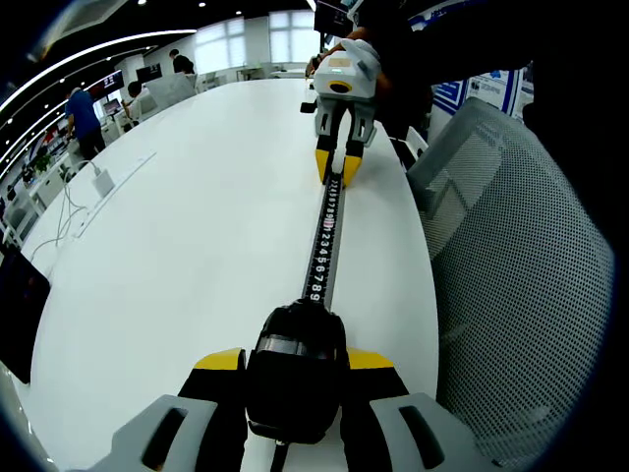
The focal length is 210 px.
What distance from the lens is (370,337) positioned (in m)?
0.161

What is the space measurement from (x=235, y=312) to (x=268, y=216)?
4.76 inches

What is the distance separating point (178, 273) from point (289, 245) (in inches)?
4.91

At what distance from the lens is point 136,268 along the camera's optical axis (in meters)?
0.194

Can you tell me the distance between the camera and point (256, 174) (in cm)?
30.5

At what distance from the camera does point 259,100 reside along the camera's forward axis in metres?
0.663

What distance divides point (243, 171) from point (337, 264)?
0.713 ft

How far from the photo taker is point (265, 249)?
0.216 m

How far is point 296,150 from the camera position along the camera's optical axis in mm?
356

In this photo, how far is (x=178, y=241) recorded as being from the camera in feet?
0.726

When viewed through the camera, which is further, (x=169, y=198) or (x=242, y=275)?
(x=169, y=198)

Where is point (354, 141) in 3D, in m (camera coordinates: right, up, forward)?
(0.067, 0.142, 0.246)

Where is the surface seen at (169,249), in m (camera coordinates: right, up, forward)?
(-0.160, -0.001, 0.214)

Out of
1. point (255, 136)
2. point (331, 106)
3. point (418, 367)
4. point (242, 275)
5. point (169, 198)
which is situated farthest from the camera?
point (255, 136)

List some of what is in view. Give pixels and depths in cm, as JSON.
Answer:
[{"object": "black case", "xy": [294, 388], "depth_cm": 7.0}]

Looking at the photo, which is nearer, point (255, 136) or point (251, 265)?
point (251, 265)

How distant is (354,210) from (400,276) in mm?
102

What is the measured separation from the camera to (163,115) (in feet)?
2.372
